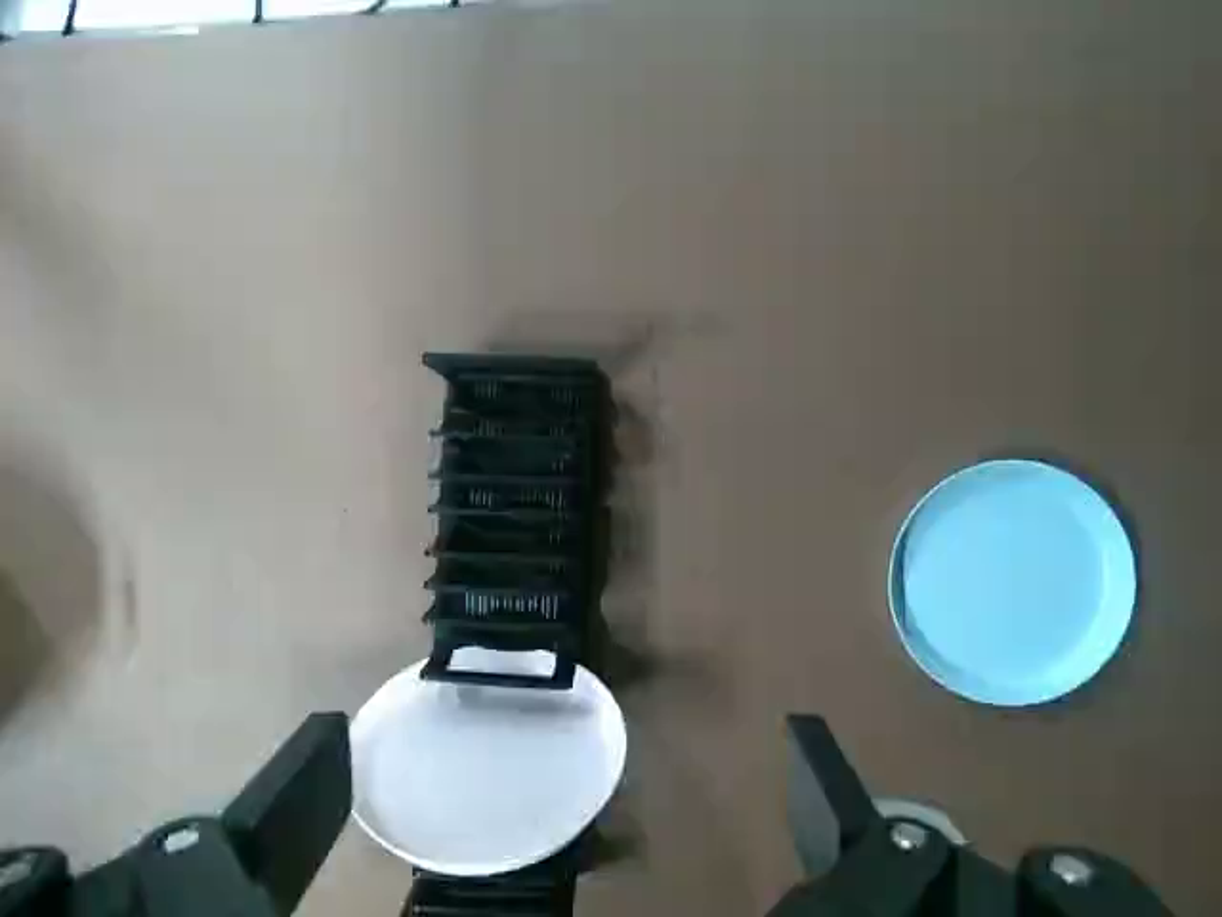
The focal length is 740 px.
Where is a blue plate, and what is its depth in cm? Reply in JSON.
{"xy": [1012, 593], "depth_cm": 56.4}
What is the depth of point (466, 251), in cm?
57.7
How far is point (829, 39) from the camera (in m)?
0.57
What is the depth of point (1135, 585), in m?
0.55
